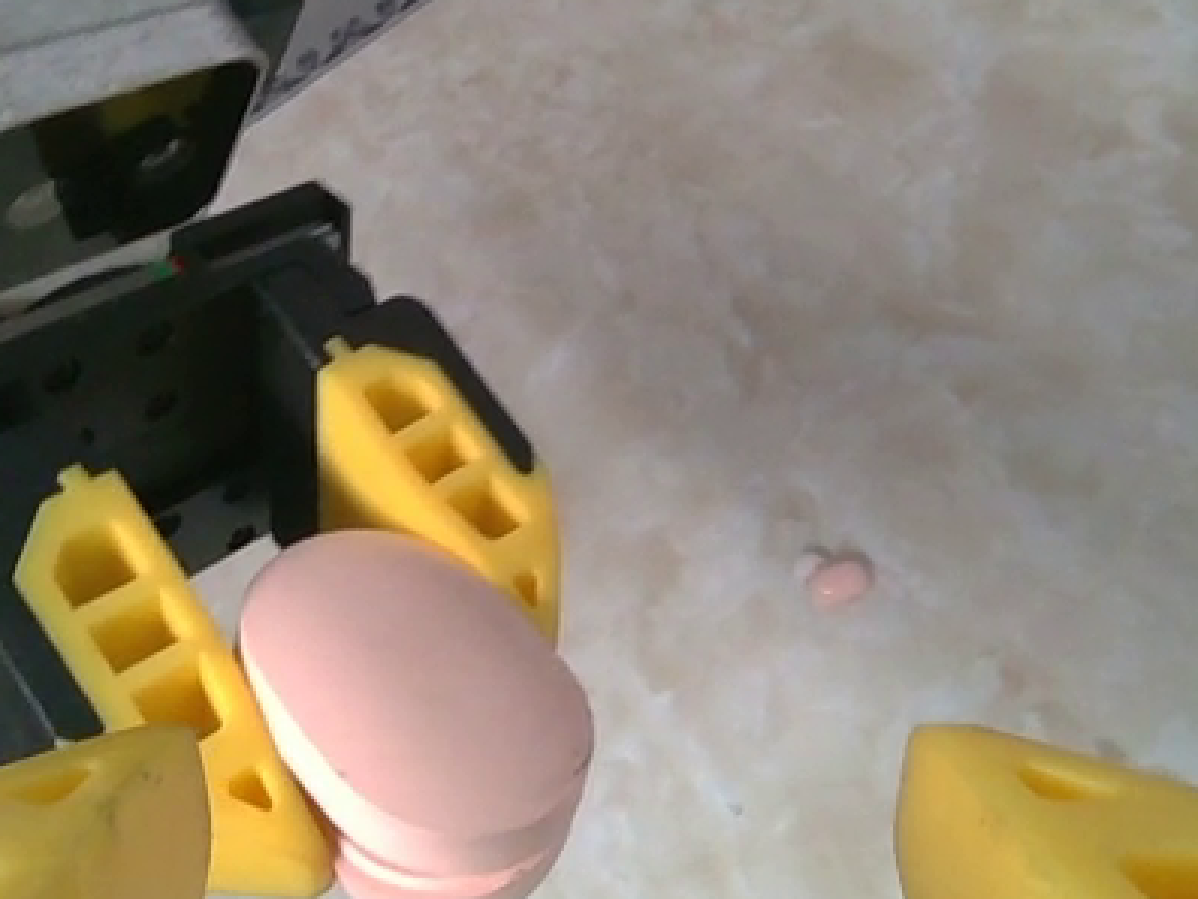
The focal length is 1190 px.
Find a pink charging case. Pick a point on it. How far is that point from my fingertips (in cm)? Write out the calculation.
Where the fingertips would meet: pixel (554, 784), depth ≈ 9.3 cm
Pink charging case: pixel (430, 722), depth ≈ 15.5 cm
Ahead = object depth − fingertip depth = 15.5 − 9.3 = 6.2 cm
Right of the fingertips ≈ -1.6 cm
Down from the fingertips ≈ 1.5 cm
Straight-line distance = √(ahead² + right² + down²) = √(6.2² + (-1.6)² + 1.5²) = 6.6 cm
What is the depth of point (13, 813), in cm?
7.5
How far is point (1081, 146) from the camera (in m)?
0.501
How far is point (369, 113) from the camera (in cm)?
63.3
